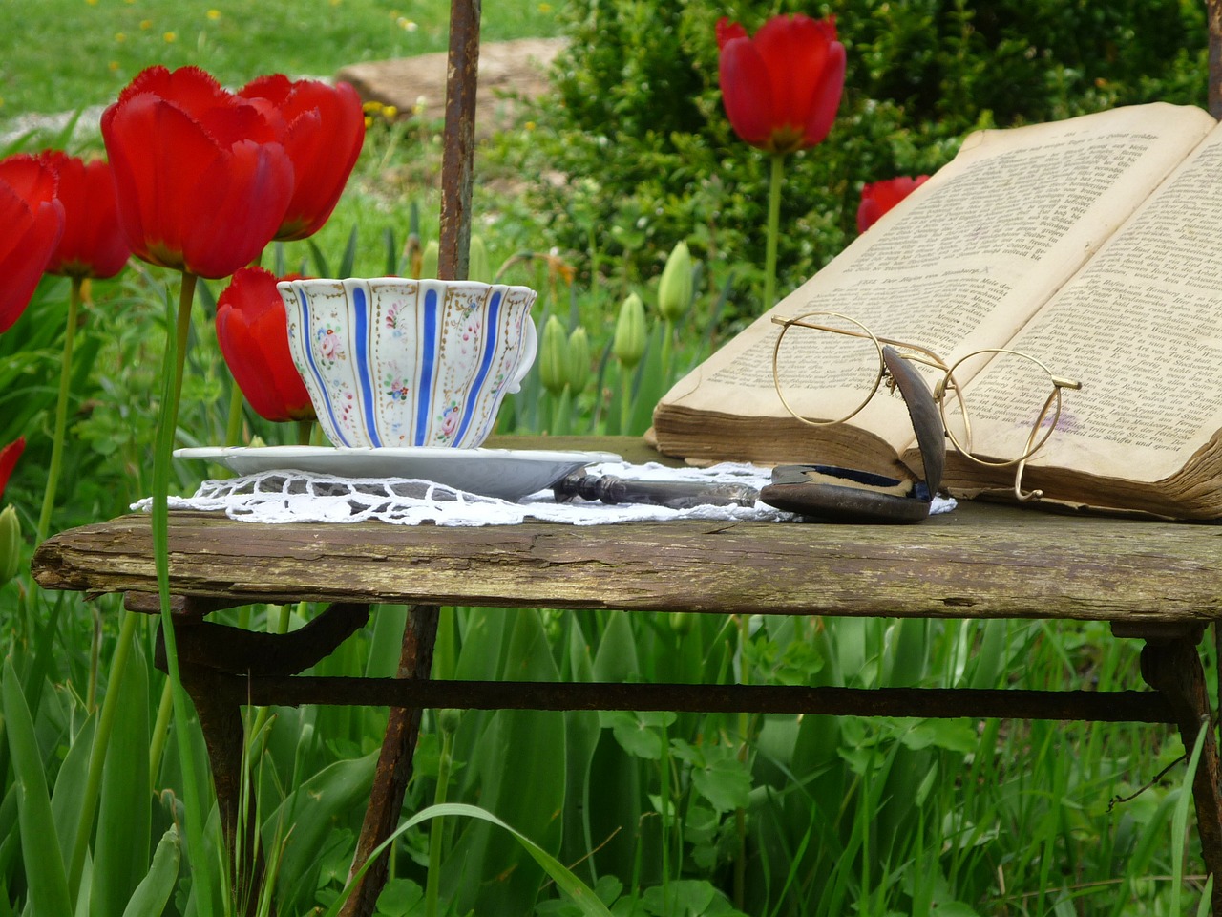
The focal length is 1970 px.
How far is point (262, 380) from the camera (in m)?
0.707
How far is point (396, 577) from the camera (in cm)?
53.2
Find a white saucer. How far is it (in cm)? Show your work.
Pixel: (412, 465)
Endpoints: (178, 454), (618, 461)
Apparent size = sqrt((618 - 178)^2 + (461 - 454)^2) = 440 px
Actual size: about 13.9 cm
Depth = focal length * actual size / apparent size = 1970 * 13.9 / 440 = 62.2 cm
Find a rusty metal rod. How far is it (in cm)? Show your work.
Pixel: (719, 698)
Endpoints: (242, 691), (1173, 713)
Apparent size = sqrt((1173 - 242)^2 + (713 - 691)^2) = 931 px
Actual size: about 30.2 cm
Depth = focal length * actual size / apparent size = 1970 * 30.2 / 931 = 63.9 cm
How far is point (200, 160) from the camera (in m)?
0.628
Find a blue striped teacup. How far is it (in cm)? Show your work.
Pixel: (410, 356)
Endpoints: (290, 349), (532, 361)
Apparent size = sqrt((532 - 290)^2 + (361 - 349)^2) = 242 px
Actual size: about 8.2 cm
Depth = focal length * actual size / apparent size = 1970 * 8.2 / 242 = 66.8 cm
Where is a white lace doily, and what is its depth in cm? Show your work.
Pixel: (462, 505)
Endpoints: (132, 505), (951, 505)
Apparent size = 951 - 132 = 819 px
Actual size: about 25.2 cm
Depth = focal length * actual size / apparent size = 1970 * 25.2 / 819 = 60.6 cm
